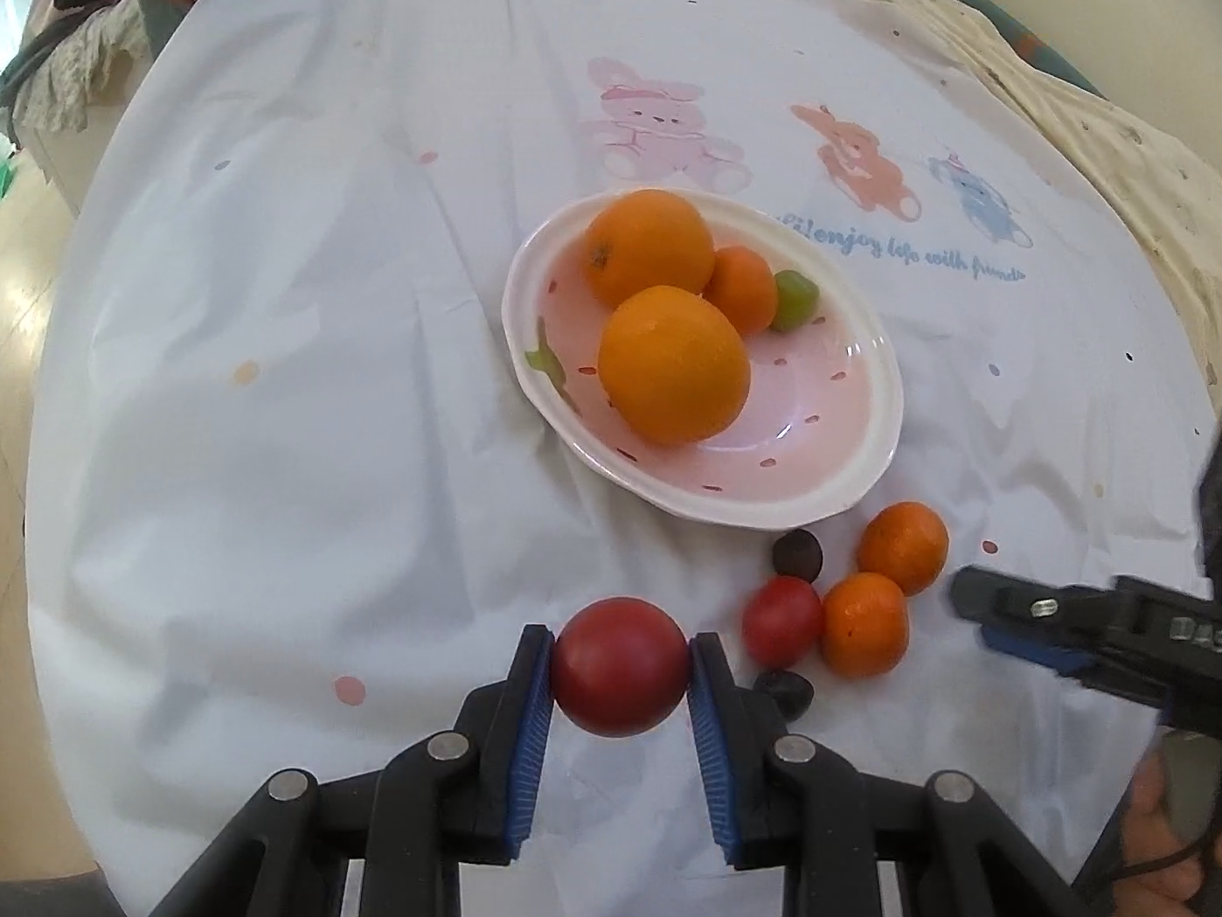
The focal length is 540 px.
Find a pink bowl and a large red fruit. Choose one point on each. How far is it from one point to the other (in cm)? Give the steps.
Pink bowl: at (825, 386), depth ≈ 26.2 cm
Large red fruit: at (620, 666), depth ≈ 10.5 cm
Offset across the image ≈ 14.4 cm
Depth offset = 26.2 − 10.5 = 15.7 cm
Distance = √(offset across the image² + depth offset²) = √(14.4² + 15.7²) = 21.3 cm
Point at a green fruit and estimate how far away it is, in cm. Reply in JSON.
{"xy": [794, 299], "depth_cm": 25.1}
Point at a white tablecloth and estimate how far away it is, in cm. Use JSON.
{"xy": [309, 343], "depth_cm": 18.2}
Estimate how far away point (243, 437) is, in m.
0.16
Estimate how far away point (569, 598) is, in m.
0.19
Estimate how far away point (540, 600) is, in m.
0.19
